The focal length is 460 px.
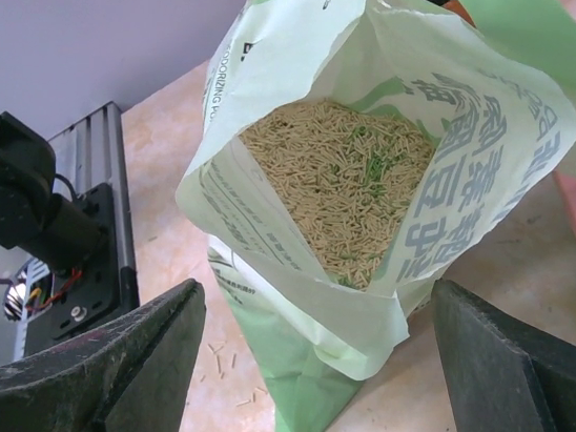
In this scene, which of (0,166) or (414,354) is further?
(0,166)

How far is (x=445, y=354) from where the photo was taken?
0.130 metres

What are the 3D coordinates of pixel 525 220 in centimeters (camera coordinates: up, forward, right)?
(-0.3, 30.0, 16.5)

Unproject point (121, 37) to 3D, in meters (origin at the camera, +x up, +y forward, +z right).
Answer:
(0.255, 0.681, -0.236)

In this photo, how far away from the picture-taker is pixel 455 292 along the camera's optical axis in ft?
0.408

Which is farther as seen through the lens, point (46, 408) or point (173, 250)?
point (173, 250)

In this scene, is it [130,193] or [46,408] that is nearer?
[46,408]

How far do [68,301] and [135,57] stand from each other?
401 millimetres

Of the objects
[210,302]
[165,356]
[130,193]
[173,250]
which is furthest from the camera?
[130,193]

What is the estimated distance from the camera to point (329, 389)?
0.892ft

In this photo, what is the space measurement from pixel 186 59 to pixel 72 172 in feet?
0.794

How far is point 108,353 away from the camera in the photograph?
9.0cm

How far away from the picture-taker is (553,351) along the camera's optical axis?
82mm

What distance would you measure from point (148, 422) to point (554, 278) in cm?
25.7

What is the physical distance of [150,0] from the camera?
0.661 meters

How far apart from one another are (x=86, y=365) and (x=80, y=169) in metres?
0.608

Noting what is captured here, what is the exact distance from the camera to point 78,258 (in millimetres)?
475

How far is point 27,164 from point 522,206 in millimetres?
408

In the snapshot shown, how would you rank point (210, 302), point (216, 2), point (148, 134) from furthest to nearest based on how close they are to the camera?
point (216, 2), point (148, 134), point (210, 302)

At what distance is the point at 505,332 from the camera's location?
93 millimetres

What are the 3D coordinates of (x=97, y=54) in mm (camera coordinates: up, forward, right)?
(232, 685, -272)

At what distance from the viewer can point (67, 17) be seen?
2.123 feet

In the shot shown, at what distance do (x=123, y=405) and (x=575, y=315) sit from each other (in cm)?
25.6
